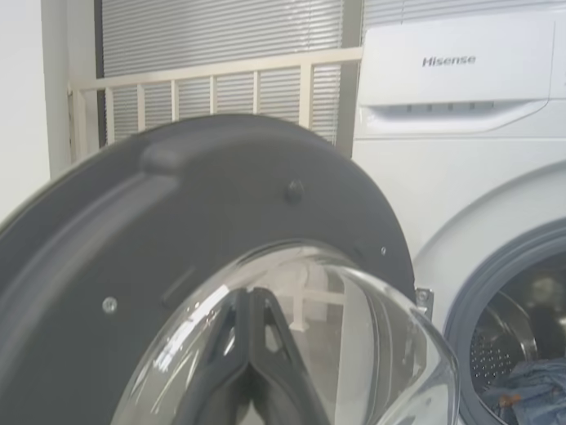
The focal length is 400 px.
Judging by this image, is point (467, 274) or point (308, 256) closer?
point (308, 256)

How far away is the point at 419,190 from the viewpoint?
46.6cm

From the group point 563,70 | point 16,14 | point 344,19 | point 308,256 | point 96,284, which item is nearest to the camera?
point 96,284

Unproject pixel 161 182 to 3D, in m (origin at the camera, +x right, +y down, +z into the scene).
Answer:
(-0.062, -0.015, 0.204)

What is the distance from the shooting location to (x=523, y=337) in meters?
0.75

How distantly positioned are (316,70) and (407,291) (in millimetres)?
1160

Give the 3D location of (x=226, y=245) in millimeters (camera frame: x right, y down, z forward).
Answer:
(-32, 20, 231)

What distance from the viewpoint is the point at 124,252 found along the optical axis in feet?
0.60

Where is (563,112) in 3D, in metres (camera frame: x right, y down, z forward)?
(0.279, -0.099, 0.415)

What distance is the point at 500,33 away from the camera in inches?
17.41

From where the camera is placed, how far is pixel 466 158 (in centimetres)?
44.9

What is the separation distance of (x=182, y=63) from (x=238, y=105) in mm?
373

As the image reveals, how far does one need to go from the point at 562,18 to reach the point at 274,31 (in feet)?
4.18

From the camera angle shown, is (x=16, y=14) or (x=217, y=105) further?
(x=217, y=105)

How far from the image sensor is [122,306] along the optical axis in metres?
0.18

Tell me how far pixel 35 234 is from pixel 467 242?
440 mm

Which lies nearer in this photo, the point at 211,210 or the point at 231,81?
the point at 211,210

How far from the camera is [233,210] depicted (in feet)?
0.77

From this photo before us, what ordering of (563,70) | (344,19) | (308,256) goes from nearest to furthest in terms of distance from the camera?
(308,256) < (563,70) < (344,19)

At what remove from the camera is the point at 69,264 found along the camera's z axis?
0.17 m

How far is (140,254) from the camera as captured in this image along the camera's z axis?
0.19 m

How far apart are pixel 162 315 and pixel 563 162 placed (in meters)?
0.42

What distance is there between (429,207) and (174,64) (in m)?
1.52
